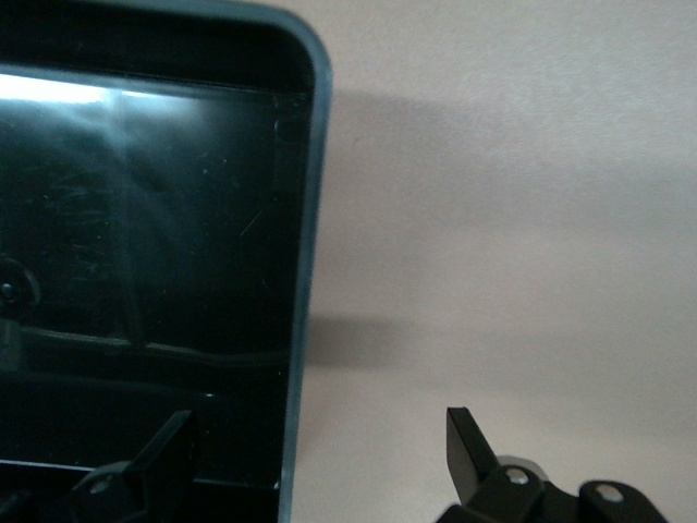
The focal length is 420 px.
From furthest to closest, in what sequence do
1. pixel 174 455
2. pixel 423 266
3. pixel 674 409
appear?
pixel 674 409, pixel 423 266, pixel 174 455

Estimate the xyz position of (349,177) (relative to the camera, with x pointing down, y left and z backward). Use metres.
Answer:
(-0.042, 0.001, -0.207)

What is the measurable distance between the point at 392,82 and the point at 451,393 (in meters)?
0.17

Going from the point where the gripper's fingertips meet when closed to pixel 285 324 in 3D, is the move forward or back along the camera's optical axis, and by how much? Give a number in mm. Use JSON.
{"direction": "forward", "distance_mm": 59}

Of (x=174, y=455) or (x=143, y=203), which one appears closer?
(x=174, y=455)

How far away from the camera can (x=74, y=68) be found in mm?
187

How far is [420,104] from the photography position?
0.646 ft

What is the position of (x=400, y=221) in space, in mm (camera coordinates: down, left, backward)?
(-21, -25, -213)

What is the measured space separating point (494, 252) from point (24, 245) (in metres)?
0.24

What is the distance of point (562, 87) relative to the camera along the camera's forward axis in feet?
0.64

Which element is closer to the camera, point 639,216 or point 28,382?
point 639,216

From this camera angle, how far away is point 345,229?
0.21 metres

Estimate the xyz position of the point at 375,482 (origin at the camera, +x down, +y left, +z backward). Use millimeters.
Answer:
(137, -15, -261)

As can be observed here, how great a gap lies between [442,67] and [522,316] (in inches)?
5.28

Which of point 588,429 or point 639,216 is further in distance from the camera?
point 588,429

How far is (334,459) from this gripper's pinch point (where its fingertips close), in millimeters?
110

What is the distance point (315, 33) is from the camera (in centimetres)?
18.5

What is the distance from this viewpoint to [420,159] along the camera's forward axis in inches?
8.04

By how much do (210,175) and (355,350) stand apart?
119 mm

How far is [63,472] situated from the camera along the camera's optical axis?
0.812 feet

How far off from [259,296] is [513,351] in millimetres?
142

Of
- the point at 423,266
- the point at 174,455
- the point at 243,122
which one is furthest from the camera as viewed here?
the point at 423,266

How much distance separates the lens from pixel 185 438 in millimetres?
138

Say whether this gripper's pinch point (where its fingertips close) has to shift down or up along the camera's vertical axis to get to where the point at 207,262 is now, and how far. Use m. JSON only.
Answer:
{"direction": "up", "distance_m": 0.060}

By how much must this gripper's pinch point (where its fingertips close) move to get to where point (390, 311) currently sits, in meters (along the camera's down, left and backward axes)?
(-0.034, -0.032, -0.064)

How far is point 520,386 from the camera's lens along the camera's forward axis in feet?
0.79

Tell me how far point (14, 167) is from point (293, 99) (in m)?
0.14
